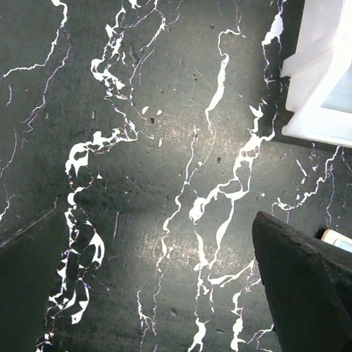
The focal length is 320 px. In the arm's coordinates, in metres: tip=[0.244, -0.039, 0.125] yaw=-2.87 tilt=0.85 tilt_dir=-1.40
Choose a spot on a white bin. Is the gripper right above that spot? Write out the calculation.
White bin: at (325, 66)
Spot straight below the gripper: (142, 195)
Gap right in the image ≈ 0.112 m
Gap up in the image ≈ 0.087 m
Image right, in the arm's axes = (cos(yaw), sin(yaw)) = (cos(-2.87), sin(-2.87)) = (-0.963, -0.268)
Image up, in the arm's axes = (-sin(yaw), cos(yaw)) = (0.268, -0.963)
Move = gap right × image right + gap up × image up = 0.112 × (-0.963, -0.268) + 0.087 × (0.268, -0.963) = (-0.085, -0.114) m
New position = tip + move = (0.244, -0.039) + (-0.085, -0.114) = (0.159, -0.153) m
Length of the move = √((-0.085)² + (-0.114)²) = 0.142 m
Lined up (within 0.02 m)? 0.142 ≥ 0.02, so no
